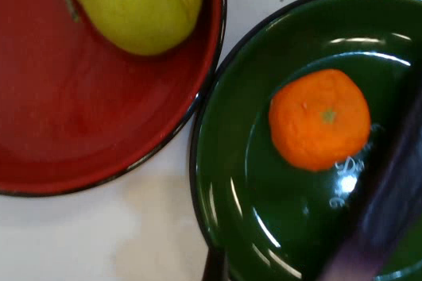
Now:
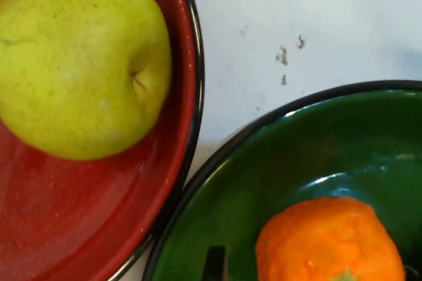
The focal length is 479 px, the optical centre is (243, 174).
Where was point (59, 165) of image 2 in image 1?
[126, 67]
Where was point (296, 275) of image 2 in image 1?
[296, 113]
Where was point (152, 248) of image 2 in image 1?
[198, 112]
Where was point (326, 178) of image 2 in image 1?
[315, 65]
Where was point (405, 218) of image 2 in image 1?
[373, 90]
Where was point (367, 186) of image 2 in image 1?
[345, 69]
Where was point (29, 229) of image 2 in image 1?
[109, 113]
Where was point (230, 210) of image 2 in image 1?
[249, 89]
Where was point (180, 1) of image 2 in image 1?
out of view
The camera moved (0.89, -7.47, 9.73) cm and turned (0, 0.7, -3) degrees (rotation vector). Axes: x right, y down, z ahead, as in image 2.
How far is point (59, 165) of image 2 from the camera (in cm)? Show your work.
Same point in image 1: (126, 67)
Lens distortion: small
With the camera's turn undone = (126, 67) rotated by (0, -0.7, 3) degrees = (126, 61)
Parallax in y = 61 − 165 = -104 px
Pixels from centre = 61 − 174 = -113 px
Depth = (focal length × move down − pixels from centre × move ahead) / parallax = (479 × (-7.47) − (-113) × 9.73) / (-104) = (-3578.13 − (-1099.49)) / (-104) = -2478.64 / (-104) = 23.8 cm
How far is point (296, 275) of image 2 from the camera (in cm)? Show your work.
Same point in image 1: (296, 113)
Lens distortion: small
With the camera's turn undone = (296, 113) rotated by (0, -0.7, 3) degrees = (293, 116)
Parallax in y = 116 − 275 = -159 px
Pixels from centre = 116 − 174 = -58 px
Depth = (focal length × move down − pixels from centre × move ahead) / parallax = (479 × (-7.47) − (-58) × 9.73) / (-159) = (-3578.13 − (-564.34)) / (-159) = -3013.79 / (-159) = 19.0 cm
